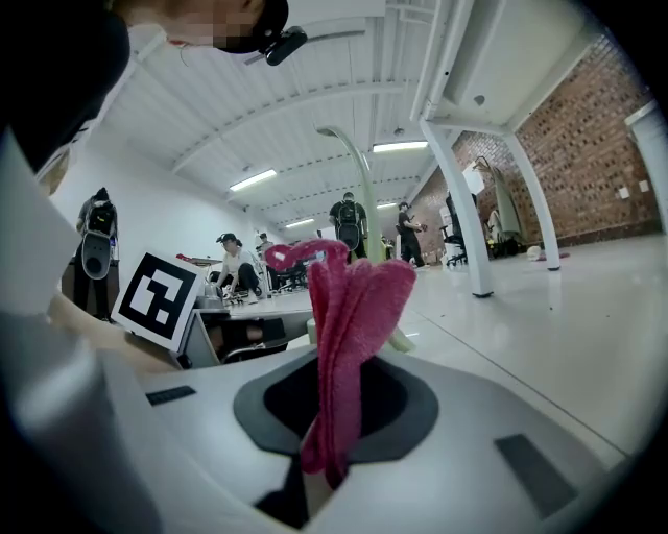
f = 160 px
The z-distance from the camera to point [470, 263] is 42.5 cm.
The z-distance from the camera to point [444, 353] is 20.5 cm.
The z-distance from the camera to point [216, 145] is 203.1 cm.
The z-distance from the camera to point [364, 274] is 7.6 cm.
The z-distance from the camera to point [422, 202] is 460.5 cm.
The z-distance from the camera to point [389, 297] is 7.6 cm.
